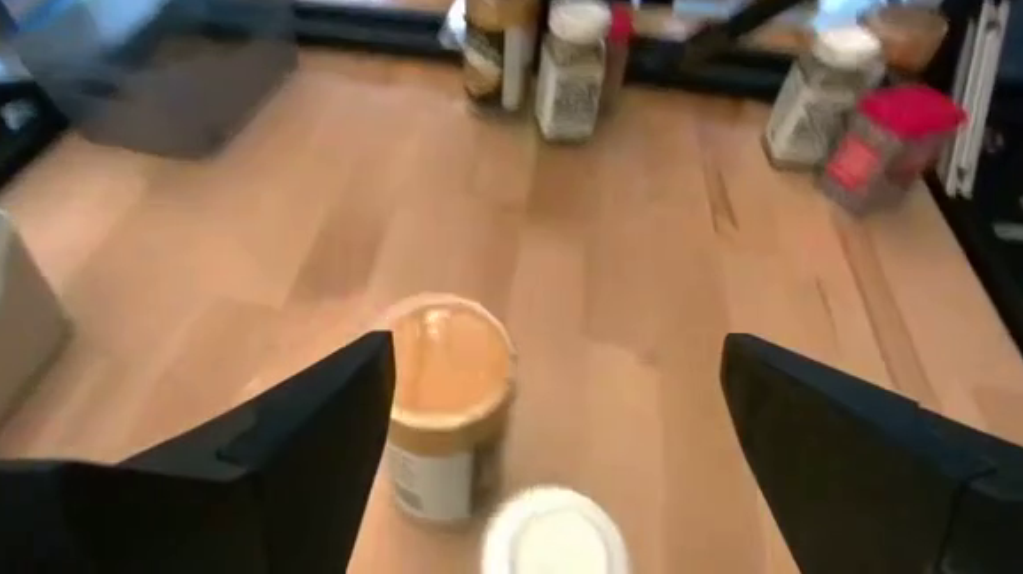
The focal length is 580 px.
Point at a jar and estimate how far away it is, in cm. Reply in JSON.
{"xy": [839, 69], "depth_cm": 41.3}
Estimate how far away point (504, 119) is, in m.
0.503
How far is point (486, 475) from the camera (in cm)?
24.6
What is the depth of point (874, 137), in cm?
40.4
